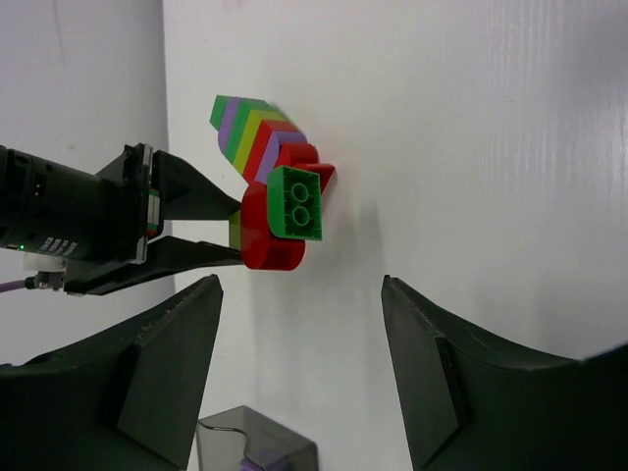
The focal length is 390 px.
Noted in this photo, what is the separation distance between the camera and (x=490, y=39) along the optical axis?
8.71 inches

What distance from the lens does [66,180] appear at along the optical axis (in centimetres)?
22.2

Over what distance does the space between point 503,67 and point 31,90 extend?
0.661m

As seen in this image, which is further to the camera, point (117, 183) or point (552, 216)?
point (117, 183)

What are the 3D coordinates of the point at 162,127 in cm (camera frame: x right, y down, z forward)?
(-28.3, -19.9, 69.7)

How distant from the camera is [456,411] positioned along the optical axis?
0.069 meters

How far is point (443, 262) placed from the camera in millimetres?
255

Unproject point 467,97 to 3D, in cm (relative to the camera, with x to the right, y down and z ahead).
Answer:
(9.2, -8.5, 23.4)

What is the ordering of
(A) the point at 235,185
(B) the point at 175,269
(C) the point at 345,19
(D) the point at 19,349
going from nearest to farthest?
(B) the point at 175,269
(C) the point at 345,19
(A) the point at 235,185
(D) the point at 19,349

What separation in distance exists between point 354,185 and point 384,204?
0.114 feet

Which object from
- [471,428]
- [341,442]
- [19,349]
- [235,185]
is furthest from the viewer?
[19,349]

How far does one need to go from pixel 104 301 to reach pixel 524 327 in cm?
65.7

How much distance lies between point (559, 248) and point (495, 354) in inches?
6.35

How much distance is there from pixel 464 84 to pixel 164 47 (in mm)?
634

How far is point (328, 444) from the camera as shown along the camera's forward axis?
1.199ft

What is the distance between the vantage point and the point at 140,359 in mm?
81

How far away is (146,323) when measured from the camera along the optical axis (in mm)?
95

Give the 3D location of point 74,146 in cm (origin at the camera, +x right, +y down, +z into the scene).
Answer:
(-39.3, -14.4, 61.5)

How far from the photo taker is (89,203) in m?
0.229

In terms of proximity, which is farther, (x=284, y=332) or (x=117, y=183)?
(x=284, y=332)

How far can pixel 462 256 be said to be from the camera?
0.244 metres

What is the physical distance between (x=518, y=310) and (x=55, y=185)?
27.3 centimetres

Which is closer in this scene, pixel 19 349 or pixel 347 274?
pixel 347 274
